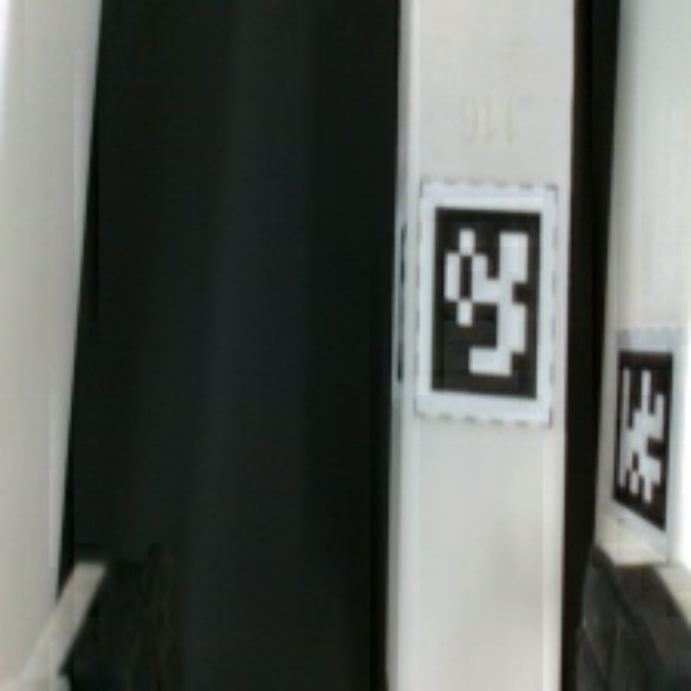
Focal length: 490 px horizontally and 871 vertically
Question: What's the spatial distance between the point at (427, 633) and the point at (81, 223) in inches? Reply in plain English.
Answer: From the point at (427, 633) to the point at (81, 223) it is 3.9 inches.

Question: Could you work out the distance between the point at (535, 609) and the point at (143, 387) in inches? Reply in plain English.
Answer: In the real scene, the point at (535, 609) and the point at (143, 387) are separated by 3.7 inches, point to point.

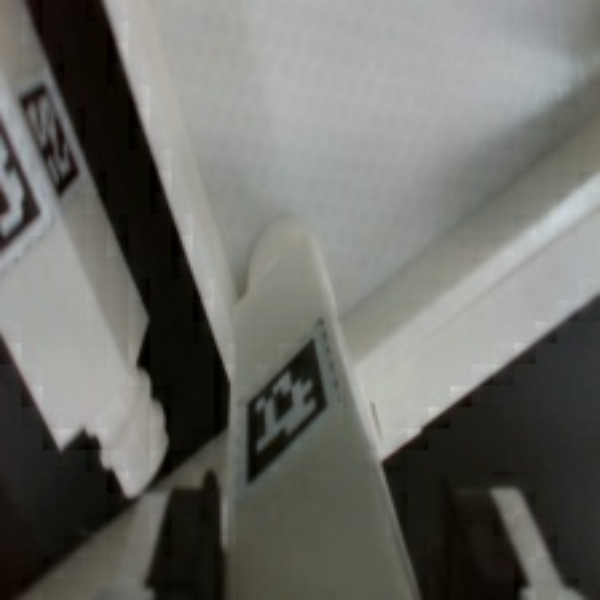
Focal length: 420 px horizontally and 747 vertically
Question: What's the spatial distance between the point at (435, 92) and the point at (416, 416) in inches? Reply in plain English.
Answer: From the point at (435, 92) to the point at (416, 416) it is 2.9 inches.

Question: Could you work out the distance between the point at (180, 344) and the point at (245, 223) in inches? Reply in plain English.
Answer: In the real scene, the point at (180, 344) and the point at (245, 223) are separated by 1.6 inches, point to point.

